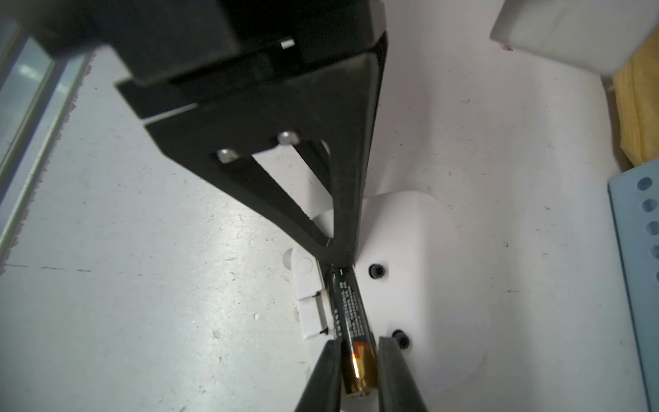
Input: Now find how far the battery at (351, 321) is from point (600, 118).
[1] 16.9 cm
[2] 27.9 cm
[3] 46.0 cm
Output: [2] 27.9 cm
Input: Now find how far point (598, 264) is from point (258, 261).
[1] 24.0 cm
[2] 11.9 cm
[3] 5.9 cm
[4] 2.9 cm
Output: [1] 24.0 cm
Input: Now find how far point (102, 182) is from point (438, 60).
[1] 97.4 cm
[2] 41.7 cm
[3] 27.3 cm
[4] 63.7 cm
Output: [3] 27.3 cm
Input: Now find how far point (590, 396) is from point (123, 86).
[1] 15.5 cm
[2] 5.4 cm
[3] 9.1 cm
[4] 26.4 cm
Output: [4] 26.4 cm
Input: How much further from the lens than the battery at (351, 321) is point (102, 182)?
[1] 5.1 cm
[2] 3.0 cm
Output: [1] 5.1 cm
